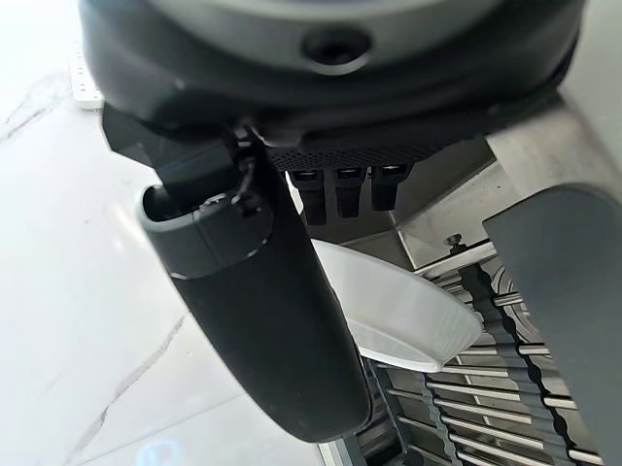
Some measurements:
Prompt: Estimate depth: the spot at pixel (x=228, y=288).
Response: ~5.8 cm

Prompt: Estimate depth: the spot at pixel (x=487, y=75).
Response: ~4.8 cm

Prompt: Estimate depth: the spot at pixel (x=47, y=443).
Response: ~36.8 cm

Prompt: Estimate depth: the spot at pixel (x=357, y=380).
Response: ~7.6 cm

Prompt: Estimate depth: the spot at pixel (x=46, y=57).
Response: ~54.8 cm

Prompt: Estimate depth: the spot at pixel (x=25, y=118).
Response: ~50.0 cm

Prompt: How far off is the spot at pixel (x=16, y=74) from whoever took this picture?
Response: ~52.3 cm

